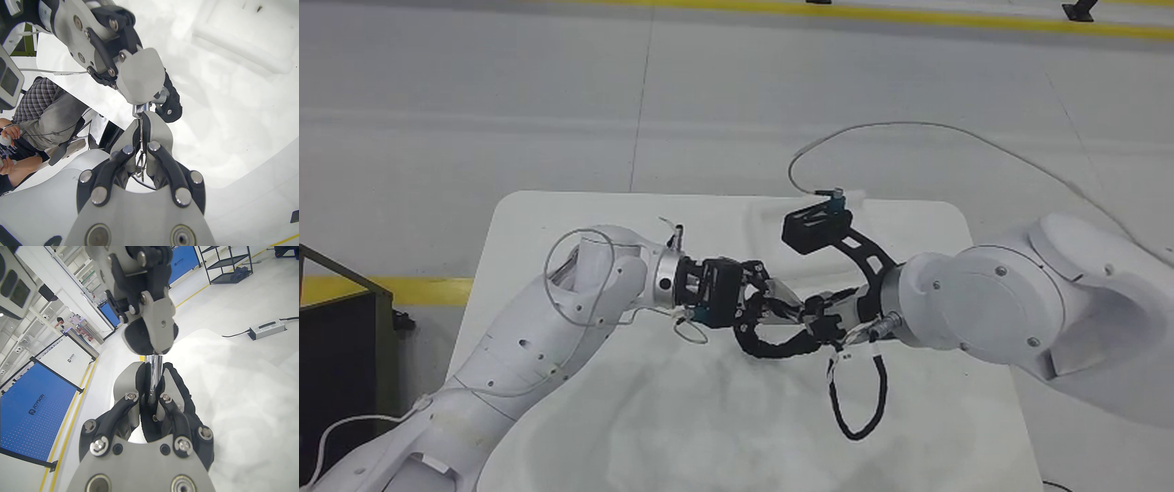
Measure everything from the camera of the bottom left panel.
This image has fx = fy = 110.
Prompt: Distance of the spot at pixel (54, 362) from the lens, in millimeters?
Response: I'd estimate 2398 millimeters.

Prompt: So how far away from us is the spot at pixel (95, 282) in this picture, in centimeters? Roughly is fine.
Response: Around 481 centimeters.

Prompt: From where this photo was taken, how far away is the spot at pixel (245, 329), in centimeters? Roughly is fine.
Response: The camera is 118 centimeters from the spot at pixel (245, 329).

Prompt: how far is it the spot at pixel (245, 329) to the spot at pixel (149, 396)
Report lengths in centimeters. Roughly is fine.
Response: I'd say 163 centimeters.

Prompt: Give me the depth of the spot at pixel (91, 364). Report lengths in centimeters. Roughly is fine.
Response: Around 365 centimeters.

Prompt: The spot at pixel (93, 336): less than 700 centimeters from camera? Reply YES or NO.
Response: YES.

